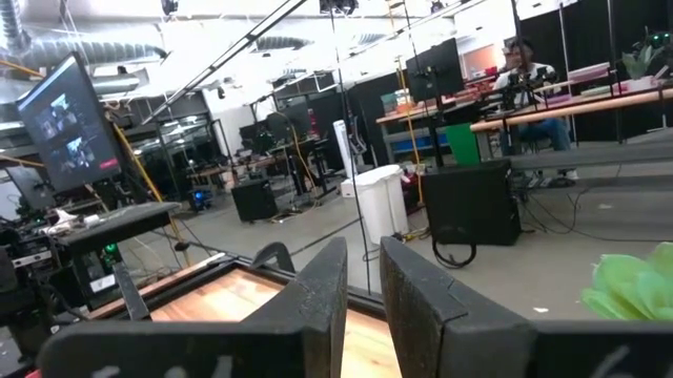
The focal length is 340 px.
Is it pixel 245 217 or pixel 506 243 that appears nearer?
pixel 506 243

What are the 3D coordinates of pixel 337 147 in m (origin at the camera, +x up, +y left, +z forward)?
(0.558, -0.029, 4.400)

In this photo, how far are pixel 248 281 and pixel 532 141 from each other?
252.3cm

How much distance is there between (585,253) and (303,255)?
71.08 inches

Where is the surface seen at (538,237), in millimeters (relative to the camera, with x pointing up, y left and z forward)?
(-281, -1216, 2008)

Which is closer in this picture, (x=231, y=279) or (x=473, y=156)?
(x=231, y=279)

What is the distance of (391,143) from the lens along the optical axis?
4187 mm

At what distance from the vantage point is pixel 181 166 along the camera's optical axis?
15.335 ft

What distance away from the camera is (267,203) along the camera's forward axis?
3931 millimetres

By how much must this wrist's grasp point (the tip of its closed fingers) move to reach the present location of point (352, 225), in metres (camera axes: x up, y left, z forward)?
(-0.294, -0.152, 2.969)

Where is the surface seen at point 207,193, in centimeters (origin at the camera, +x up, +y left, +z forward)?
(-4.4, 181.7, 485.3)

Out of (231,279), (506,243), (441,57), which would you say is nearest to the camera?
(231,279)

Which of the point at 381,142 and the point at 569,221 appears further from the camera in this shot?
the point at 381,142

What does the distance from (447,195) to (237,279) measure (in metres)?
1.681

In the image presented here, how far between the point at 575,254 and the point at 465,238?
567 millimetres

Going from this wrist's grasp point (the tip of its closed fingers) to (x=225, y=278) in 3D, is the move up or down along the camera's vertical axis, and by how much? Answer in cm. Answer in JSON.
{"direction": "down", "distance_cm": 17.1}

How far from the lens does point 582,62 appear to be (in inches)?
112.90

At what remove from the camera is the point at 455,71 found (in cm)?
246.9

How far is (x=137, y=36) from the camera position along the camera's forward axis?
11.967ft

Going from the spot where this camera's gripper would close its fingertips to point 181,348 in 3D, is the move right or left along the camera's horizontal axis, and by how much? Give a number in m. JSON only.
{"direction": "left", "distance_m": 0.026}

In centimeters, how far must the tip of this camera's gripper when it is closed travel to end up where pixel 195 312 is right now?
59.4

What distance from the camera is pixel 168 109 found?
4.583 metres

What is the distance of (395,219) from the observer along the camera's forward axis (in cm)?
264.5

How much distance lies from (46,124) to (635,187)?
10.447ft

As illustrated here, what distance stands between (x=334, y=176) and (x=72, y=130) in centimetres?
343.3

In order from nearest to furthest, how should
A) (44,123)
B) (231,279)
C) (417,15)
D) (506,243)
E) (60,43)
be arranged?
(231,279), (44,123), (506,243), (60,43), (417,15)

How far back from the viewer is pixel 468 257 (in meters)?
2.029
